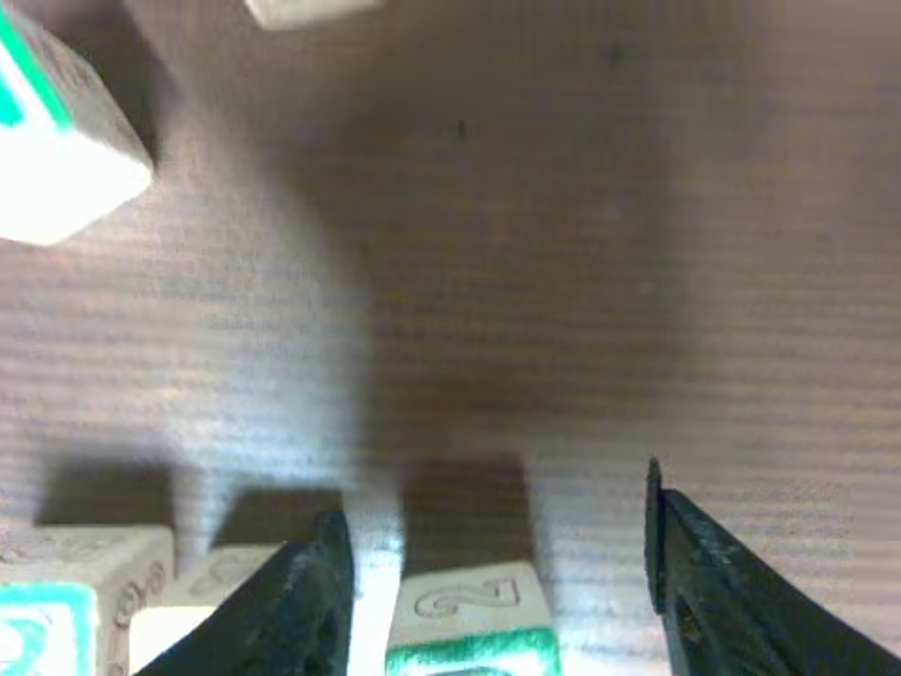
(1) What distance along the pointing axis separates the jaws from the green-lettered cube at (470, 629)? Use millimeters.
Solution: About 6 mm
(2) lateral delta fingertips to the green-lettered cube at (470, 629)
Use millimeters.
Solution: Left: 3 mm
